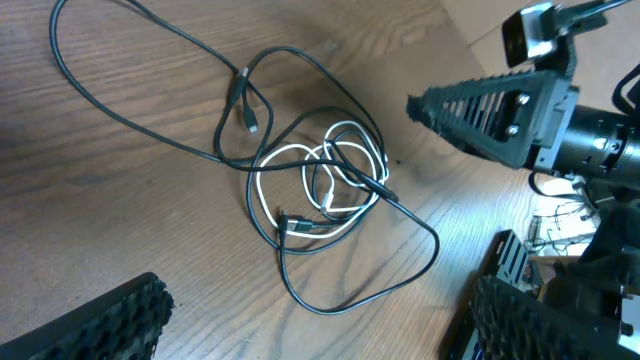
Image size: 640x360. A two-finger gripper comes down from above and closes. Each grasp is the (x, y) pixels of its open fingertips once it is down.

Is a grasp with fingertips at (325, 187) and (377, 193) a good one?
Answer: No

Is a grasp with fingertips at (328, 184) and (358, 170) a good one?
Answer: Yes

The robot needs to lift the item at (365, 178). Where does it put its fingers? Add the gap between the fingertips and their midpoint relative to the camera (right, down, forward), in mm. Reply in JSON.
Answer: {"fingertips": [[340, 205], [355, 246]], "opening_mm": 52, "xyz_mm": [30, 54, 387]}

